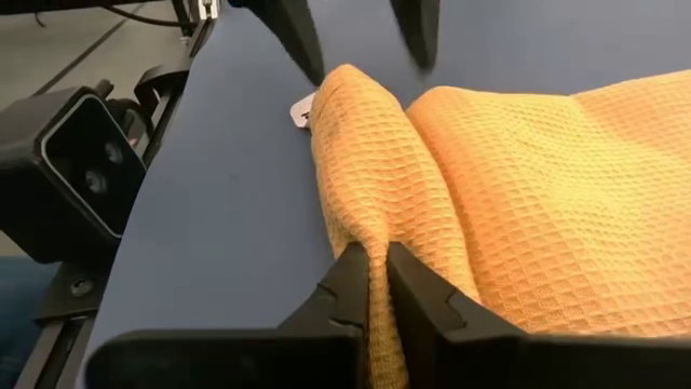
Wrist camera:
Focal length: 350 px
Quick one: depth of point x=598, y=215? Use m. 0.124 meters
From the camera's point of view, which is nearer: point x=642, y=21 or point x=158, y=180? Point x=158, y=180
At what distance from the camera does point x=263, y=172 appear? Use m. 0.160 meters
